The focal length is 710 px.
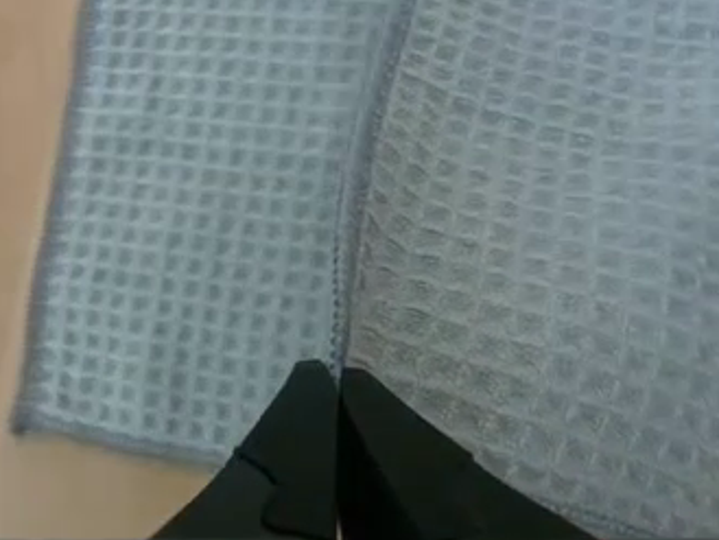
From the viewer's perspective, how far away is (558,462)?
0.186 meters

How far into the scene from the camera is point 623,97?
7.86 inches

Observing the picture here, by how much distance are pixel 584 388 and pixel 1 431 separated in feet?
0.553

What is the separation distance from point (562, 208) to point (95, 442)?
0.148 meters

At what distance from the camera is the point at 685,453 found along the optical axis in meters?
0.187

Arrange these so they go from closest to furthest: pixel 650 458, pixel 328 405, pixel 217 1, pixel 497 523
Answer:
pixel 497 523
pixel 328 405
pixel 650 458
pixel 217 1

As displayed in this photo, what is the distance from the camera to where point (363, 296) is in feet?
0.636

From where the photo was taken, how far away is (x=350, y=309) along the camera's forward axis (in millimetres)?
194

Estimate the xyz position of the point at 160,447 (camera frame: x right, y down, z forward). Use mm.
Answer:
(-58, 52, 200)

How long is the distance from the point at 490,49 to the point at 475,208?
0.045 meters

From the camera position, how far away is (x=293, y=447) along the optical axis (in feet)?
0.255

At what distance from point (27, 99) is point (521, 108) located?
5.90 inches

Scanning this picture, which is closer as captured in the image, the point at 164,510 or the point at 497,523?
the point at 497,523

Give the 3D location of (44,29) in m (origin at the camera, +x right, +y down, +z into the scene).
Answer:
(-0.101, -0.077, 0.215)

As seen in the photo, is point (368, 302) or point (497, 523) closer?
point (497, 523)

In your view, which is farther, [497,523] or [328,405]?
[328,405]

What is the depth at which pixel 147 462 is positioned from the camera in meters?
0.201

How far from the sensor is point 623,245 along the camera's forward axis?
0.193 m

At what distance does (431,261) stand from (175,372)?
0.261 ft

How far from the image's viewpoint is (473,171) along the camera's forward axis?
198mm

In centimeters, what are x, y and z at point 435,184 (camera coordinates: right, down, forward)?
(2.0, -2.3, 19.7)

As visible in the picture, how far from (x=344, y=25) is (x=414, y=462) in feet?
0.523

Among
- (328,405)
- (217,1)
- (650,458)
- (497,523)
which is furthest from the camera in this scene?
(217,1)
